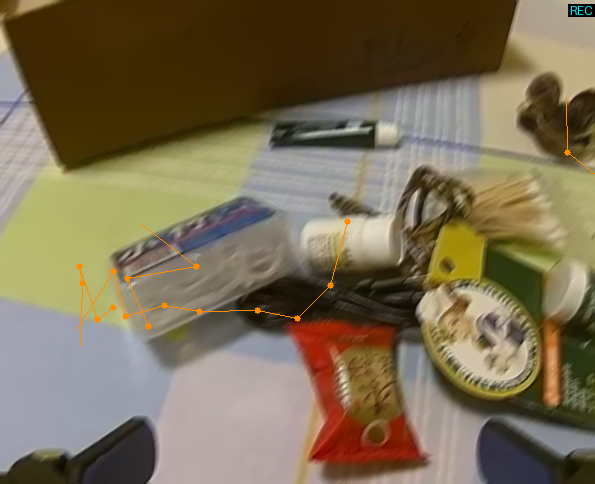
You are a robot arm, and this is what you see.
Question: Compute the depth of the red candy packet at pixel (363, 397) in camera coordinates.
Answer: Maybe 8.7 inches.

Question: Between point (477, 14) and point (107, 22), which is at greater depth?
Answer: Point (477, 14) is more distant.

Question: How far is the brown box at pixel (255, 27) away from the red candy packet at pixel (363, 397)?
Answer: Straight line: 8.7 inches.

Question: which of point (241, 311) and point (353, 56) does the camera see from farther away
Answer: Point (353, 56) is the farther one.

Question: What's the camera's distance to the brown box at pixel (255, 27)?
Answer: About 12.2 inches from the camera.

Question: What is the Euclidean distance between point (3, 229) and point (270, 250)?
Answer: Estimated: 7.3 inches.

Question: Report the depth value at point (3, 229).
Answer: Close to 12.4 inches.

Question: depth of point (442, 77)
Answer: I'd say 14.7 inches.

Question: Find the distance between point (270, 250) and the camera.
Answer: 10.3 inches.

